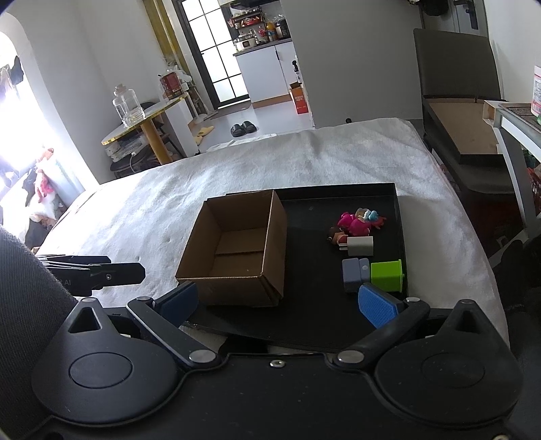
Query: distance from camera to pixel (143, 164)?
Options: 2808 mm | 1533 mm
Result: 1533 mm
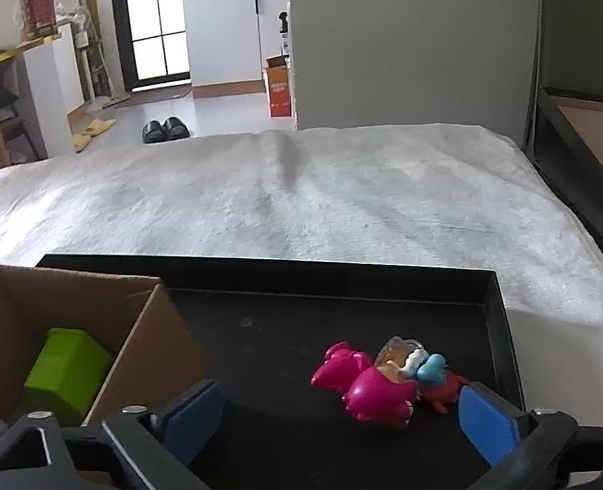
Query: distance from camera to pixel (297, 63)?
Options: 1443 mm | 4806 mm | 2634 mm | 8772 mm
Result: 1443 mm
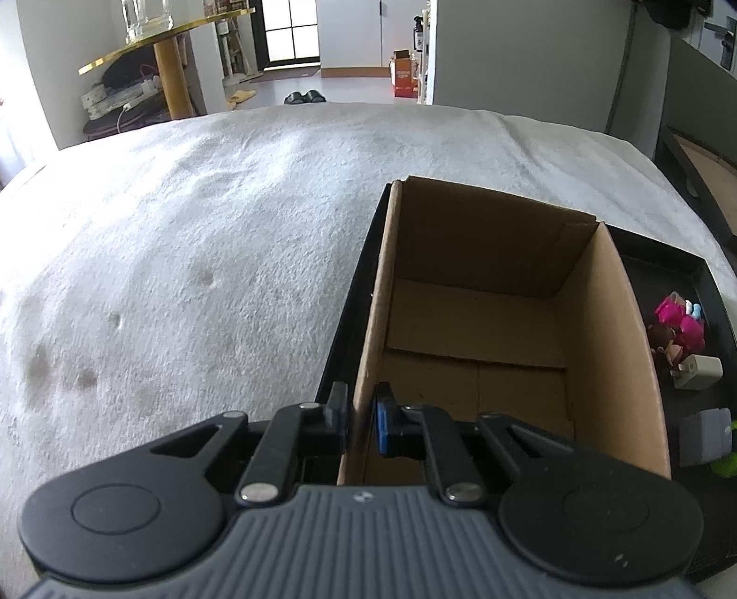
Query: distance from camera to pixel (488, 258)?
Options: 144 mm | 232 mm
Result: 232 mm
